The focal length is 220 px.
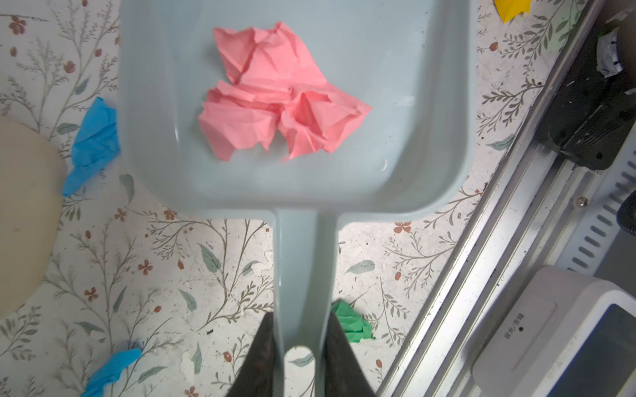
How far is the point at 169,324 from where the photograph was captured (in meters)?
0.230

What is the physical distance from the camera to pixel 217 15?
0.092 metres

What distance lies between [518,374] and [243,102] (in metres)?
0.291

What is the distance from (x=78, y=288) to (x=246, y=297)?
0.570 ft

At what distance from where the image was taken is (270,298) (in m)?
0.227

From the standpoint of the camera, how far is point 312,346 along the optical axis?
7.6 centimetres

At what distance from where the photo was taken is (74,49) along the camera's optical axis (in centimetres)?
21.6

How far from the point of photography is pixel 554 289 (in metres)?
0.199

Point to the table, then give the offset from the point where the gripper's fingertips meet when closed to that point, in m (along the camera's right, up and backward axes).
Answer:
(137, 275), offset (-0.163, -0.023, -0.133)

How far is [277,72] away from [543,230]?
296mm

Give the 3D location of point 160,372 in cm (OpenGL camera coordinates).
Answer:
(-14.4, -17.2, -23.3)

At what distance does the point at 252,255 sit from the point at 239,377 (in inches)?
6.49

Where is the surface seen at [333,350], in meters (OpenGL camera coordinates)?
(0.011, -0.046, -0.071)

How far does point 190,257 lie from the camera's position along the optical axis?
8.89 inches

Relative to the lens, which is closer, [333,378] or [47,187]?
[333,378]

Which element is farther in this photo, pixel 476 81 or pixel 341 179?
pixel 476 81

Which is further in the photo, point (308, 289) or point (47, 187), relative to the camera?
point (47, 187)

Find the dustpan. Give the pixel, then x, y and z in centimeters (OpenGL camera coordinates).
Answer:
(396,103), at (4.3, 3.9, -9.8)

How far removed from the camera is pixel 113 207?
22.4 centimetres
